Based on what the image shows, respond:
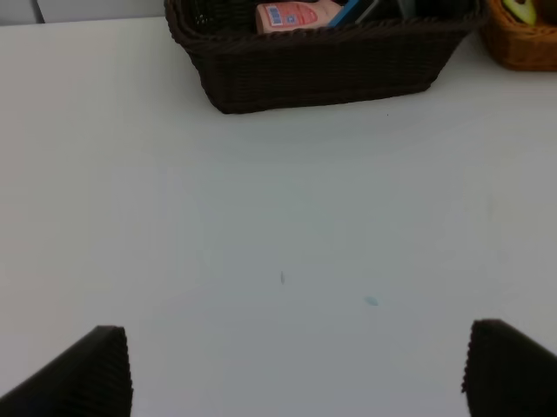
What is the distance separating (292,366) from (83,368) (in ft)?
0.977

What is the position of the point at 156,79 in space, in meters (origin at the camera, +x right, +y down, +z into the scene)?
(-0.137, -0.143, 0.573)

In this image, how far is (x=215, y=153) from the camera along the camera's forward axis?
51.1 centimetres

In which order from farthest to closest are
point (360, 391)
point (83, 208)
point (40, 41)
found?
point (40, 41) > point (83, 208) > point (360, 391)

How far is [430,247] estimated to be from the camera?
1.483ft

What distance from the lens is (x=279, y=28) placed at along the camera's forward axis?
565mm

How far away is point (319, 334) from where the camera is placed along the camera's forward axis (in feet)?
1.305

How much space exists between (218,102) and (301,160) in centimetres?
10.3

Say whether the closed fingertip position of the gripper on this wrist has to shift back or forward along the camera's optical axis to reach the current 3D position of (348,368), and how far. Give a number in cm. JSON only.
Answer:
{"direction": "forward", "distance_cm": 25.8}

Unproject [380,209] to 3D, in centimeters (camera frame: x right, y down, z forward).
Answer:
(8.8, -0.2, 47.7)

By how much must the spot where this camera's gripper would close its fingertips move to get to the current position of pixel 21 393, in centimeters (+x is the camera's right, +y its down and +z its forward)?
(-4.8, 0.1, -3.3)

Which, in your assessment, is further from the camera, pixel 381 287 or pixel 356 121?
pixel 356 121

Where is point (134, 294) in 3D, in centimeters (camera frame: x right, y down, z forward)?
(-11.6, 6.4, 41.4)

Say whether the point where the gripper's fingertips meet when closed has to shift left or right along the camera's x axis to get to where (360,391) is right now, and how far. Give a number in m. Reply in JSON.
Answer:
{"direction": "right", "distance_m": 0.051}

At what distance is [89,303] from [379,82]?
13.70 inches

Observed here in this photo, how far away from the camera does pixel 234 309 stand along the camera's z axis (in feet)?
1.342

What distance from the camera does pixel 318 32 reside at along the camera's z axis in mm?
465

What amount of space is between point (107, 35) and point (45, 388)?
59.8 centimetres

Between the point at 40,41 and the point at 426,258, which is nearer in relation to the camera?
the point at 426,258

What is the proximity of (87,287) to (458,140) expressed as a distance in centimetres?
37.6

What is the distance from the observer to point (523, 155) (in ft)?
1.725

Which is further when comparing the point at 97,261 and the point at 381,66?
the point at 381,66

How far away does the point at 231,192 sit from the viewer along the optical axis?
48.2 cm

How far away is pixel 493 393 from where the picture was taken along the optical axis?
10.9 centimetres

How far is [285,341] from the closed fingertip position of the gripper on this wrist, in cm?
27.8

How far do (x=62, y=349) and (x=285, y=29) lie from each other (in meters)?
0.382

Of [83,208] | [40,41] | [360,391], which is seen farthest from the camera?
[40,41]
